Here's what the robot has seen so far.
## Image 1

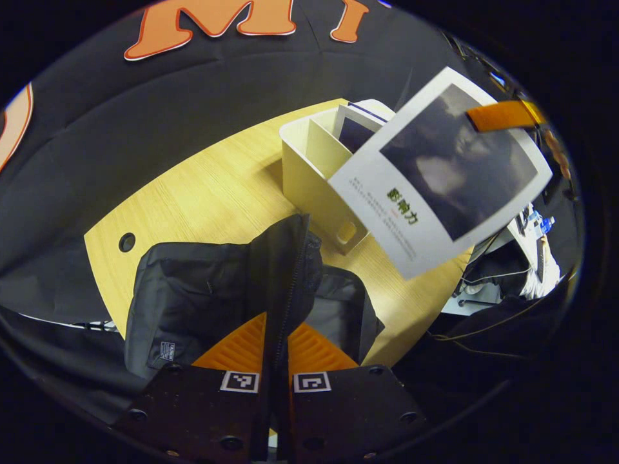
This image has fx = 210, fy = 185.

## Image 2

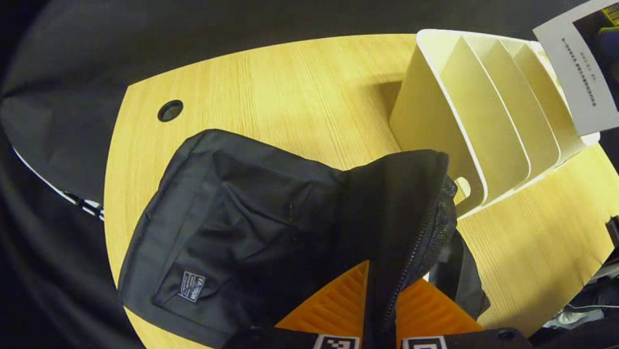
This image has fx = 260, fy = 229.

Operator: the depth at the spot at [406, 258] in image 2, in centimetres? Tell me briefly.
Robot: 11.1 centimetres, roughly.
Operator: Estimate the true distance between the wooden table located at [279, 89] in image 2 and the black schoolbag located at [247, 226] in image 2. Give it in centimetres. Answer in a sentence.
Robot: It's about 29.8 centimetres.
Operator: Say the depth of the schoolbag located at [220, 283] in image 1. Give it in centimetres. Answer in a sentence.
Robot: I'd estimate 31.2 centimetres.
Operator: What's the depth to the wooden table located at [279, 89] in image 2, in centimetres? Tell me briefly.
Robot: 47.1 centimetres or so.
